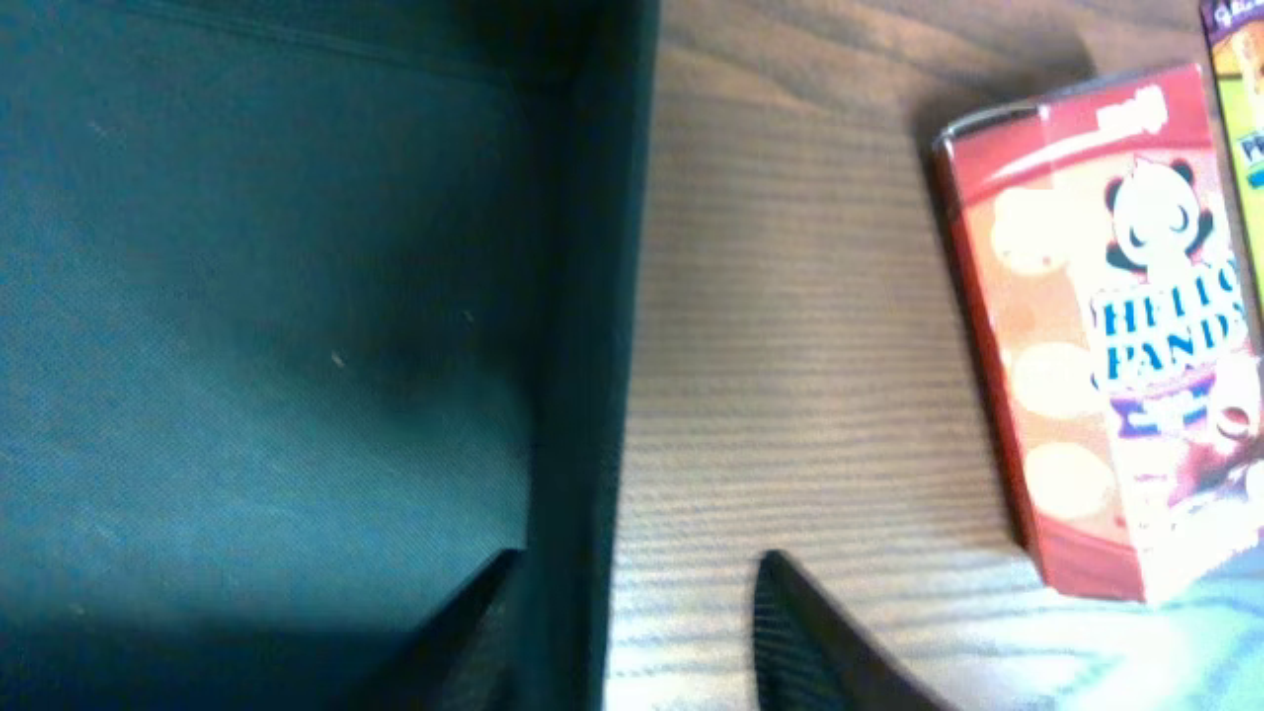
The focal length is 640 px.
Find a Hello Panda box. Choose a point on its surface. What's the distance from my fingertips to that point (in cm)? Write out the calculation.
Where the fingertips would meet: pixel (630, 584), depth ~ 9.5 cm
Hello Panda box: pixel (1099, 259), depth ~ 16.7 cm
Forward = object depth - fingertip depth = 16.7 - 9.5 = 7.2 cm
Right of the fingertips ~ 12.2 cm
Down from the fingertips ~ -5.9 cm
Straight-line distance = sqrt(forward**2 + right**2 + down**2) = sqrt(7.2**2 + 12.2**2 + (-5.9)**2) = 15.3 cm
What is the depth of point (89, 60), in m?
0.133
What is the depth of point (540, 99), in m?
0.161
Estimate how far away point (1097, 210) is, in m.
0.166
